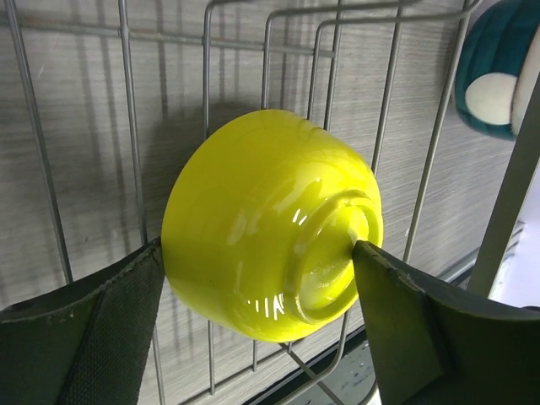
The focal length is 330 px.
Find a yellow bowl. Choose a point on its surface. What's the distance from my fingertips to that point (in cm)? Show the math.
Where the fingertips would meet: at (263, 245), depth ≈ 14.9 cm
Yellow bowl: at (272, 202), depth ≈ 11.4 cm
Forward = object depth - fingertip depth = 11.4 - 14.9 = -3.5 cm
Right of the fingertips ≈ 0.4 cm
Down from the fingertips ≈ -1.9 cm
Straight-line distance = sqrt(forward^2 + right^2 + down^2) = sqrt((-3.5)^2 + 0.4^2 + (-1.9)^2) = 4.0 cm
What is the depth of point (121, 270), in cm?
10.4
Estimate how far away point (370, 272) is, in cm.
12.3
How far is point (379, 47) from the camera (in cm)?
22.2
